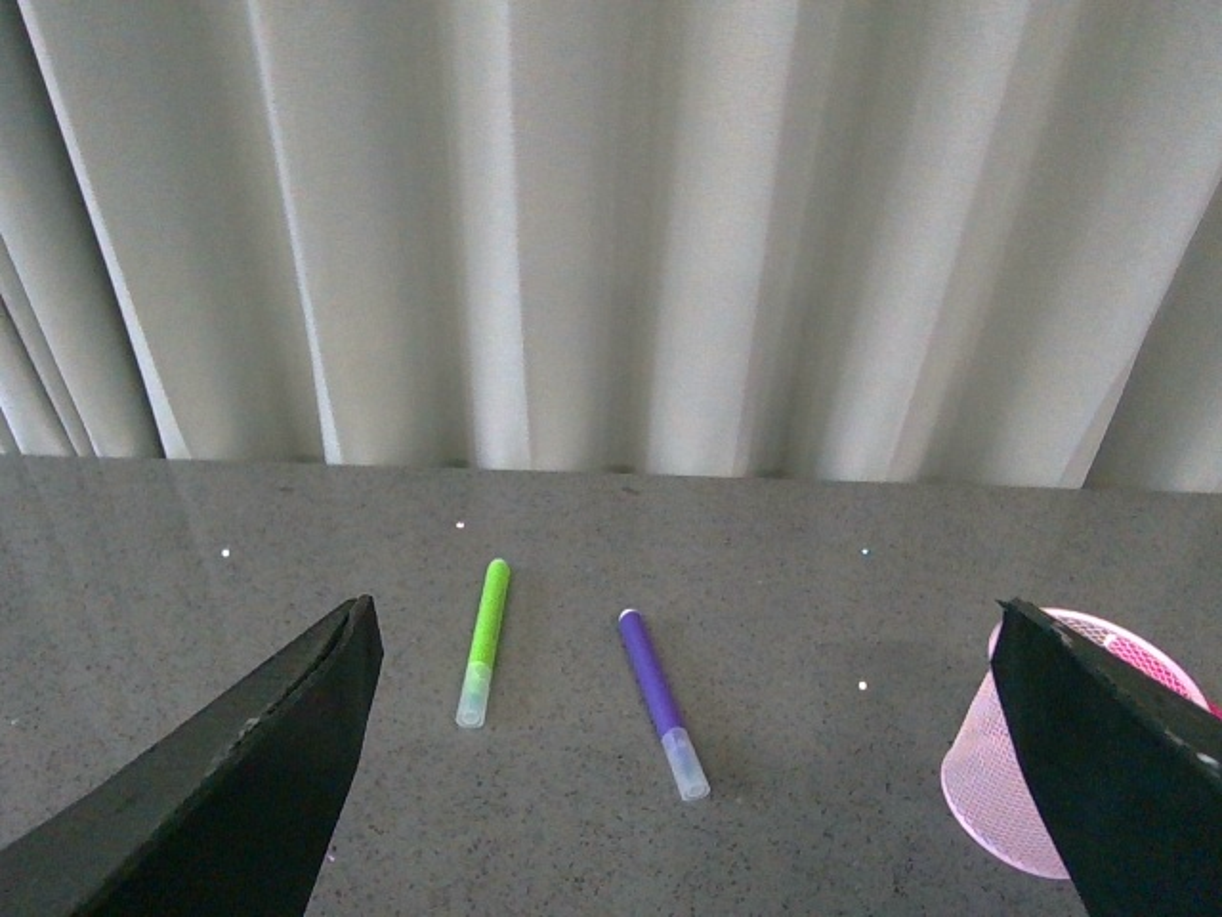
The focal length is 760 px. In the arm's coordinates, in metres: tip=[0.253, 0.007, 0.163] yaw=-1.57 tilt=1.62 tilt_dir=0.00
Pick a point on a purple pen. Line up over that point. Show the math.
Purple pen: at (663, 700)
Where the gripper would land: below the image
Gap right in the image ≈ 0.030 m
Gap up in the image ≈ 0.245 m
Image right, in the arm's axes = (cos(yaw), sin(yaw)) = (cos(-1.57), sin(-1.57)) = (0.001, -1.000)
Image up, in the arm's axes = (-sin(yaw), cos(yaw)) = (1.000, 0.001)
Move = gap right × image right + gap up × image up = 0.030 × (0.001, -1.000) + 0.245 × (1.000, 0.001) = (0.245, -0.030) m
Goal = tip + move = (0.253, 0.007) + (0.245, -0.030) = (0.498, -0.023) m
Length of the move = √(0.245² + (-0.030)²) = 0.247 m
Already lined up (within 0.02 m)? 0.247 ≥ 0.02, so no
